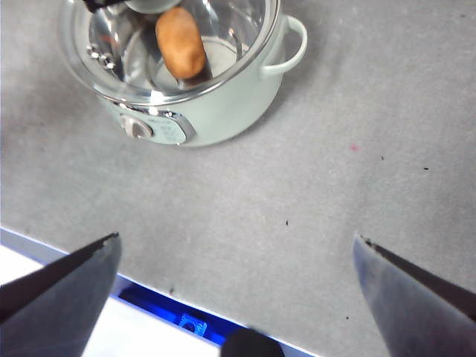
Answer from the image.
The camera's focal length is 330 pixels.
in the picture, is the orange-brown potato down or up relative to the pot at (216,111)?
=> up
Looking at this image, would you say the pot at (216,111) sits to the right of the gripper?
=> no
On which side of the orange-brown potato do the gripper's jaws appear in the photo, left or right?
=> right
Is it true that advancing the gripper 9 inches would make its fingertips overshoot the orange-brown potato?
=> no
